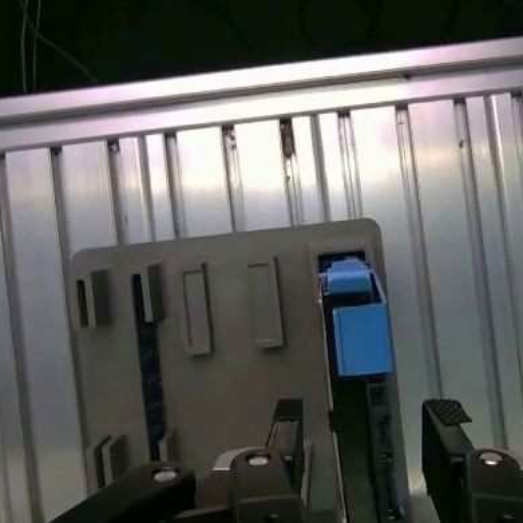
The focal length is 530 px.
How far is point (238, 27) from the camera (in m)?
1.204
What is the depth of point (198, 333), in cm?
34.1
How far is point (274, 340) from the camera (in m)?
0.340
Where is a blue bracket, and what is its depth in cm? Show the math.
Position in the image: (361, 323)
Edge pixels: (347, 260), (369, 373)
Span in pixels = sqrt((369 - 347)**2 + (373 - 260)**2) = 115 px
True span ~ 4.4 cm
Distance from the camera = focal length * true span / span in pixels = 530 * 4.4 / 115 = 20.3 cm
